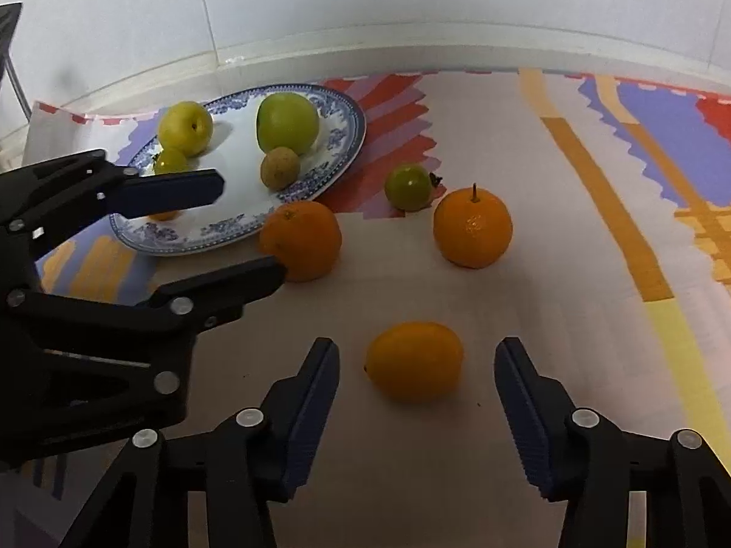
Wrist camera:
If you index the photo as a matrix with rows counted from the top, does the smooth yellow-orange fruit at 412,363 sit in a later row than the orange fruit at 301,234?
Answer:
Yes
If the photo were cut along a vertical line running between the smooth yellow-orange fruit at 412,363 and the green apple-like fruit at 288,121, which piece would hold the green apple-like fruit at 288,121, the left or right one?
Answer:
Left
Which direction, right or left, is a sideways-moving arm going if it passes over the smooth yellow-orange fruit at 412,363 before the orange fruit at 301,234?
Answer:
Left
